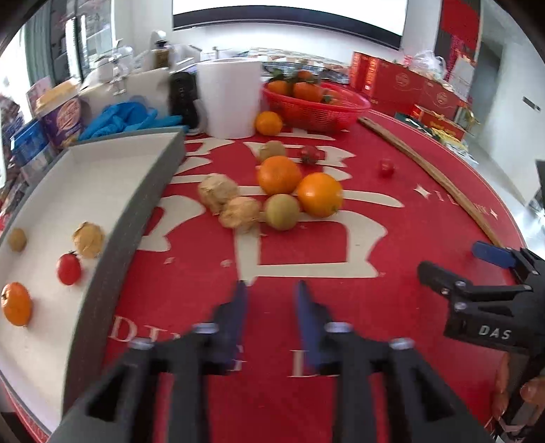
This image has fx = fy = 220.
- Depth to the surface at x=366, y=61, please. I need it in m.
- 1.056 m.
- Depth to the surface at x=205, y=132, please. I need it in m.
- 0.260 m.
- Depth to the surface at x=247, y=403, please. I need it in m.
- 0.083 m.
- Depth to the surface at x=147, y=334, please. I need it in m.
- 0.101 m.
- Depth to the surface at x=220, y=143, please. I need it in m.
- 0.245 m.
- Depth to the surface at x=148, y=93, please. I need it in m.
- 0.218 m.
